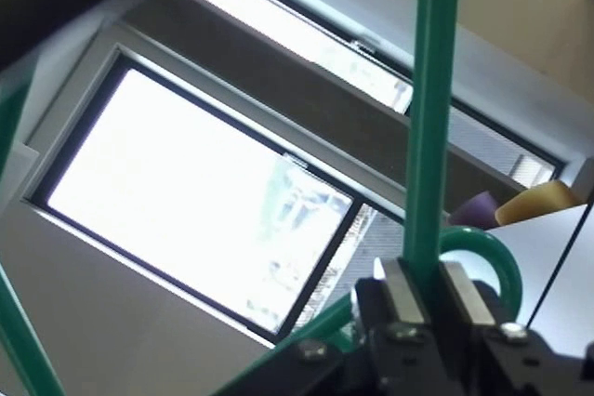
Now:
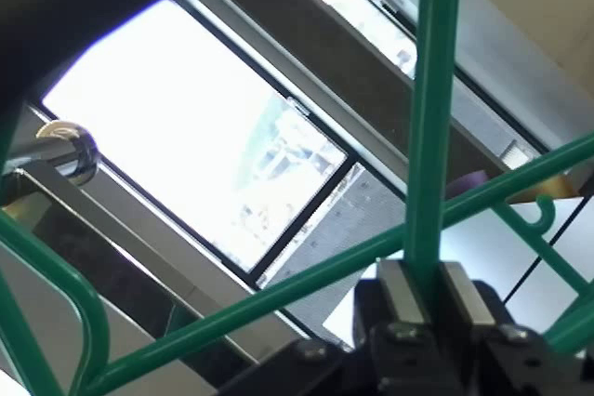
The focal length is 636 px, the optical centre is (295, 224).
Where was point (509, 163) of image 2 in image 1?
[519, 178]
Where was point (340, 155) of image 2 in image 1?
[347, 198]
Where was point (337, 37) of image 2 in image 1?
[321, 88]
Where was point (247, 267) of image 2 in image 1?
[279, 321]
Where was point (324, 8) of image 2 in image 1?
[304, 63]
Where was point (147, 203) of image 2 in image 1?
[165, 283]
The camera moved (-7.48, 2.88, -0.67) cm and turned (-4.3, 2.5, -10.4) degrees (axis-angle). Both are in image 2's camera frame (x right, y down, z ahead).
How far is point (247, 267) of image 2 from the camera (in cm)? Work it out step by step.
In image 1: (279, 321)
Lens distortion: small
With the camera's turn undone = (279, 321) rotated by (4.3, -2.5, 10.4) degrees = (239, 266)
Disparity in x = 239 - 247 = -8 px, too small to triangulate
Depth ≈ 349.0 cm
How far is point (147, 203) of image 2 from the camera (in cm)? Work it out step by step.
In image 1: (165, 283)
Lens distortion: small
With the camera's turn undone = (165, 283) rotated by (4.3, -2.5, 10.4) degrees = (132, 209)
Disparity in x = 132 - 147 = -15 px
Pixels from centre = 132 - 295 = -163 px
Depth = (focal length * move right - pixels from centre * move ahead) / disparity = (636 * (-7.48) - (-163) * (-0.67)) / (-15) = (-4757.28 - 109.21) / (-15) = -4866.49 / (-15) = 324.4 cm
